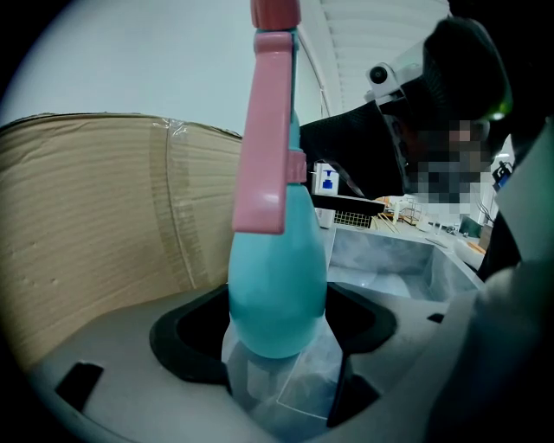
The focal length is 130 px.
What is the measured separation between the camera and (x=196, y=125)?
119mm

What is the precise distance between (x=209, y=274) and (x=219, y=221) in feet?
0.25

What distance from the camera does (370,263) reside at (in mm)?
366

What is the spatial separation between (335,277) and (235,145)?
0.43 metres

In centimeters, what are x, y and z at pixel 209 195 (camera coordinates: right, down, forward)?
(-8.7, -3.1, 15.6)

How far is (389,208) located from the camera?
2.65m

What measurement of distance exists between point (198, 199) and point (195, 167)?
3.8 centimetres

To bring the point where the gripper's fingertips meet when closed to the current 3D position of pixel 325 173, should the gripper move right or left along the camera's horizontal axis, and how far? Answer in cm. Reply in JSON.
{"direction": "right", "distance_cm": 13.7}

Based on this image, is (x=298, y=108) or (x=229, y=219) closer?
(x=229, y=219)

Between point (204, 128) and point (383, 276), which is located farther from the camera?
point (383, 276)

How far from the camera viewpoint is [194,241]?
0.14 m

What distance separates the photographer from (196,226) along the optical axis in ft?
0.47

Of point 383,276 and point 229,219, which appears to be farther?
point 383,276

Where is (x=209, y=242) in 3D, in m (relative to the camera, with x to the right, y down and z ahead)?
(-0.091, 0.031, 0.164)

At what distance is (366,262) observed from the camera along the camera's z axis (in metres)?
0.37

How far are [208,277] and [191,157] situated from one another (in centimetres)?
15.8

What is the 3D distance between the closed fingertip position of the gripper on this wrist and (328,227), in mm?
318

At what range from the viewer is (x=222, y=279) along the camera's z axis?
0.610ft

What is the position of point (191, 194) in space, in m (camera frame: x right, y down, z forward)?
(-0.098, -0.030, 0.133)

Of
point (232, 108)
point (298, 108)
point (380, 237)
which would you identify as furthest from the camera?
point (298, 108)

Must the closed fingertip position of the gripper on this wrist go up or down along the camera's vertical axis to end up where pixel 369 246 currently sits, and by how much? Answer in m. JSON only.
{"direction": "down", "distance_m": 0.030}

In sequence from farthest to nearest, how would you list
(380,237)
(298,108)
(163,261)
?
(298,108), (380,237), (163,261)

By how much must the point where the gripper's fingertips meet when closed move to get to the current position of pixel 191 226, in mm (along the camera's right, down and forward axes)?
(-109, -46, 28)

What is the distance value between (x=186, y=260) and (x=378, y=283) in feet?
1.59

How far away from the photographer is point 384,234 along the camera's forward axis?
34.0 cm

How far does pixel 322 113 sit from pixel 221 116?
8.061 ft

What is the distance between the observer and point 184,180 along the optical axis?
0.402ft
